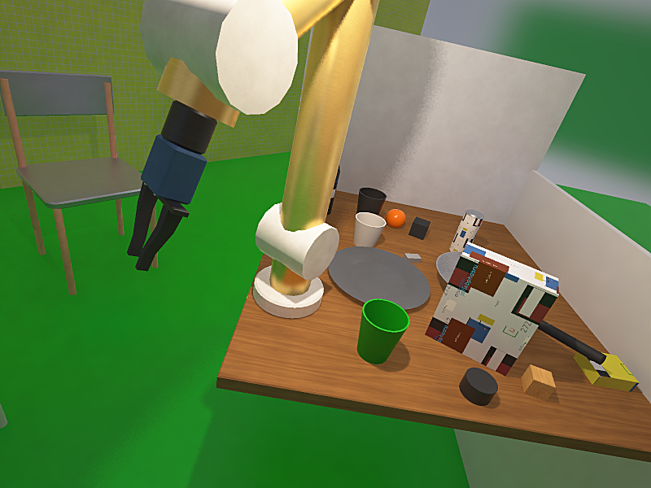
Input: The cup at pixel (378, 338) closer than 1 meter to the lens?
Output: Yes
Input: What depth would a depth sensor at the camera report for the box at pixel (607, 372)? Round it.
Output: Estimated at 0.72 meters.
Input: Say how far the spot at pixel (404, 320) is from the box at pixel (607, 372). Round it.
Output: Best guess: 0.43 meters.
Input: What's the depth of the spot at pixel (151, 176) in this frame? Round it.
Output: 0.40 meters.
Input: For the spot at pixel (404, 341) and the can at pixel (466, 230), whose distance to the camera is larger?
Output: The can at pixel (466, 230), I'd say.
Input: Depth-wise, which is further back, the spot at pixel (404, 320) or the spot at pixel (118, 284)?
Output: I'd go with the spot at pixel (118, 284).
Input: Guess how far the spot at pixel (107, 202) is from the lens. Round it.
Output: Estimated at 2.38 meters.
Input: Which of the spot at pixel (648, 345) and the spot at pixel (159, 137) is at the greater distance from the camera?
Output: The spot at pixel (648, 345), it's more distant.
